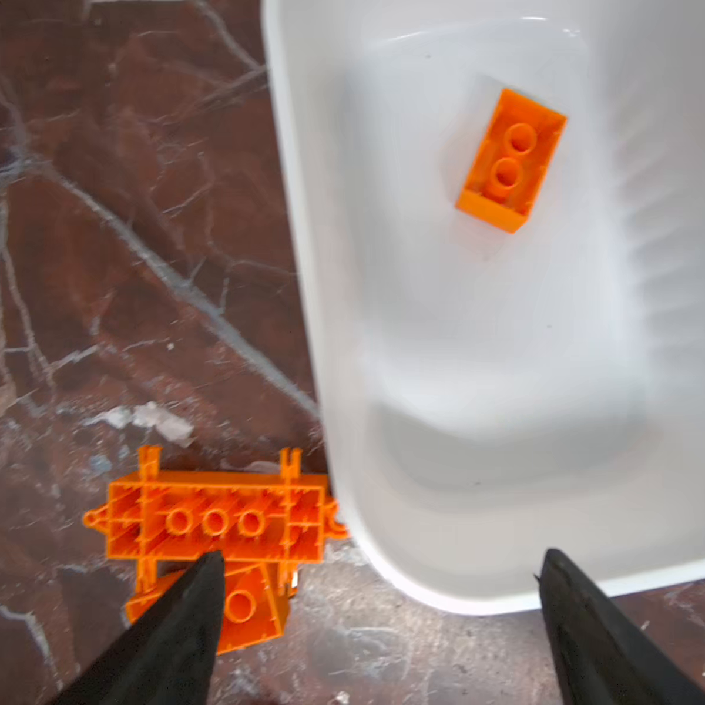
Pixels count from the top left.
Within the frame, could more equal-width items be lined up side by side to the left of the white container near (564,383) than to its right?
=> yes
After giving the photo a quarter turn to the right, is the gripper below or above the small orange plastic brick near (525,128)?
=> above
